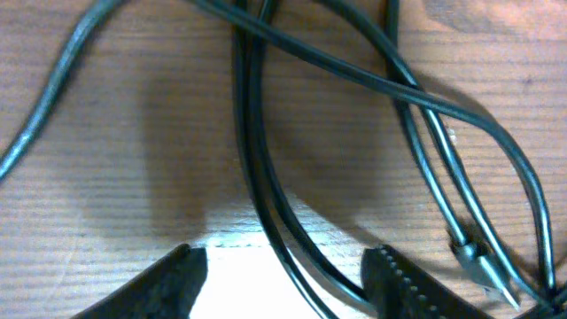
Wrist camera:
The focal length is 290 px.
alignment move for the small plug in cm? right 8.4cm / down 2.1cm
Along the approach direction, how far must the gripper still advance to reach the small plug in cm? approximately 2.0cm
